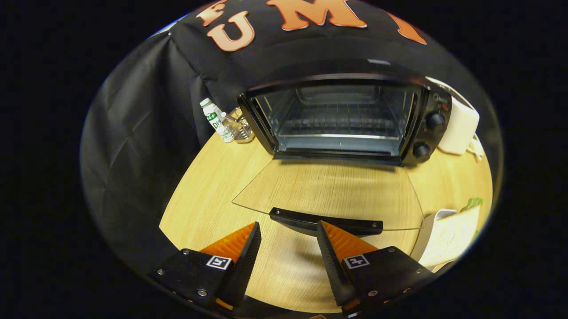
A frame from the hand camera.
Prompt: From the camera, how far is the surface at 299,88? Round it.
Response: 17 centimetres

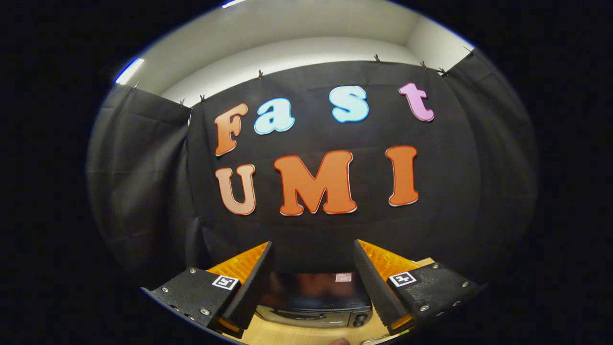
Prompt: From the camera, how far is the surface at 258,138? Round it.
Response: 76 centimetres

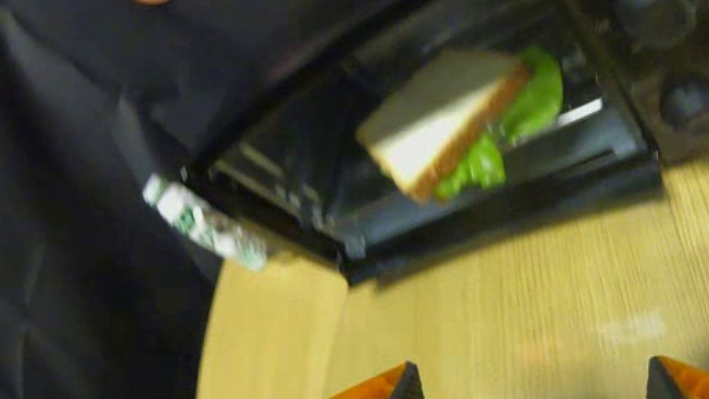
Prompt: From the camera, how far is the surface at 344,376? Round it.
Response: 35 centimetres

